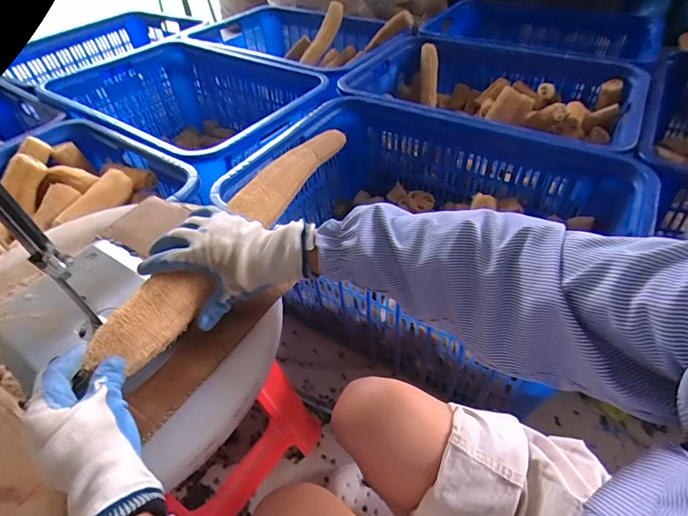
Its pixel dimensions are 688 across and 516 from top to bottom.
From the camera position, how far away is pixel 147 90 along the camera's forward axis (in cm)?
166.6

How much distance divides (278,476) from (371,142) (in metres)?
0.935

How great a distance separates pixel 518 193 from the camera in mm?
1058

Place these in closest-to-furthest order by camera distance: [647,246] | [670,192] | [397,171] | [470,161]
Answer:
[647,246] < [670,192] < [470,161] < [397,171]

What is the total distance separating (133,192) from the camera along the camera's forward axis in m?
0.993

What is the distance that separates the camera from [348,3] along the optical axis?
2.467 m

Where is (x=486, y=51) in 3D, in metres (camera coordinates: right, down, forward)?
(0.514, -0.745, 1.434)

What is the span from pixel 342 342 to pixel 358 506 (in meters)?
0.394

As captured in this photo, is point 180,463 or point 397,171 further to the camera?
point 397,171

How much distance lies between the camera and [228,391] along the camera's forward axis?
1.412 feet

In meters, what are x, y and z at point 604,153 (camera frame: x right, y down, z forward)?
(0.585, -0.234, 0.893)

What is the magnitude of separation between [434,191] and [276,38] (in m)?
1.496

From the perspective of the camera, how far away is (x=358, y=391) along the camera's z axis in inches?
18.20

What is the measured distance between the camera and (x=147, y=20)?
2.067 metres

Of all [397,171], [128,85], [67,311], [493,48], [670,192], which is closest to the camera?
[67,311]

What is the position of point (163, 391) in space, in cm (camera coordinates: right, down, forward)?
(-19.2, 14.2, 42.2)

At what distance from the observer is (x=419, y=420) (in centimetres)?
42.3

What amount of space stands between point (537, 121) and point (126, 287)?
1203 millimetres

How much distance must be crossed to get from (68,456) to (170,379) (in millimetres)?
127

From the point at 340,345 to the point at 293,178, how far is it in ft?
1.883

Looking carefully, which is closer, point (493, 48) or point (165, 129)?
point (493, 48)

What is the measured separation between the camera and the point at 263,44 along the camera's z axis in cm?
213.6

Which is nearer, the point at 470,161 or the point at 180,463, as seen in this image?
the point at 180,463
